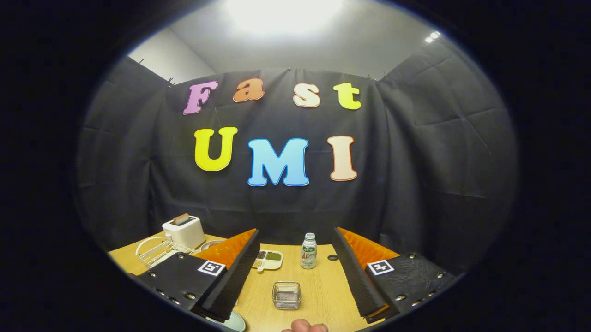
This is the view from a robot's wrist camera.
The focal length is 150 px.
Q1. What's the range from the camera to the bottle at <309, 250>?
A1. 48.1 cm

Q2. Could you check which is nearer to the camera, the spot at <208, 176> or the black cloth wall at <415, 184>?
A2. The black cloth wall at <415, 184>

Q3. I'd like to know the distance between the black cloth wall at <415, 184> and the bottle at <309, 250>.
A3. 65.5 cm

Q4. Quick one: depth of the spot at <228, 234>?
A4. 79.4 cm

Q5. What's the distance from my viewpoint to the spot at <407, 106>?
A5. 65.6 cm

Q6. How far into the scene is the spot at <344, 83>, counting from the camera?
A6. 88.5 cm

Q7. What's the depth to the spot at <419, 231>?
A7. 55.4 cm

